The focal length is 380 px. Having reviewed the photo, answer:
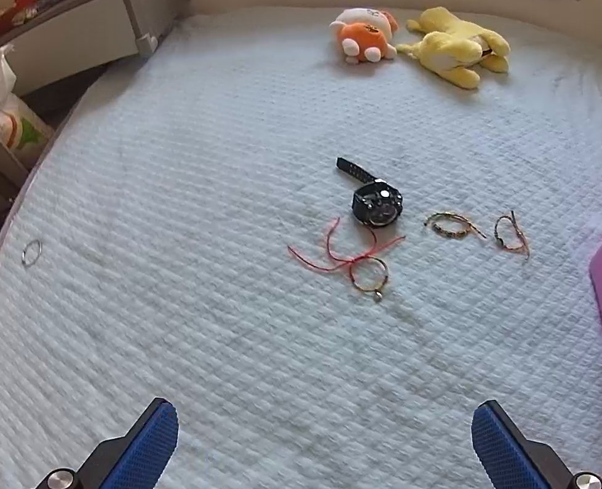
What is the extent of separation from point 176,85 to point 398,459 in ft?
2.709

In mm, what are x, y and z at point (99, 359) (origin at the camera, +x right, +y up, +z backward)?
(-264, -139, -423)

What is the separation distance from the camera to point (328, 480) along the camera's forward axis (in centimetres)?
32.6

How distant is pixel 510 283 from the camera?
442mm

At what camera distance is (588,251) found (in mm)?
466

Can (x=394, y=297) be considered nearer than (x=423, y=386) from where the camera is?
No

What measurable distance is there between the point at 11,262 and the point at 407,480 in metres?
0.697

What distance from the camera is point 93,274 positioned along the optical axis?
49.8 cm

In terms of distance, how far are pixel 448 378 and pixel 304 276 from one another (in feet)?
0.703

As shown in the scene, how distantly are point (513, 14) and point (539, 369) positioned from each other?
1208 mm

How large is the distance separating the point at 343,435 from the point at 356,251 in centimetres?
23.2

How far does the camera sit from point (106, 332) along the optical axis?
444 mm

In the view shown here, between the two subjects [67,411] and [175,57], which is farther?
[175,57]

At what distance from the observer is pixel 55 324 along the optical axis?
18.00 inches

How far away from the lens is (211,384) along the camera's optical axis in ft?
1.303

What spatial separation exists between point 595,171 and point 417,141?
0.375 m

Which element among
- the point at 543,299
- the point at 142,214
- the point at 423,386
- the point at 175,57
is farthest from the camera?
the point at 175,57

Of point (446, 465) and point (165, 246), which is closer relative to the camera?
point (446, 465)

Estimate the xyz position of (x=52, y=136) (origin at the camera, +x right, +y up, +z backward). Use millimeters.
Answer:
(-617, 291, -768)

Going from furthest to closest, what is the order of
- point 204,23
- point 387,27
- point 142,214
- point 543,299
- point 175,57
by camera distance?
point 204,23 > point 175,57 > point 387,27 > point 142,214 > point 543,299

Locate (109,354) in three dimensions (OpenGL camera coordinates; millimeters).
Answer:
(-250, -133, -426)

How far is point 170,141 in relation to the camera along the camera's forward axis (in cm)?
65.1

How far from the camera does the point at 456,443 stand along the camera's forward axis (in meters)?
0.335
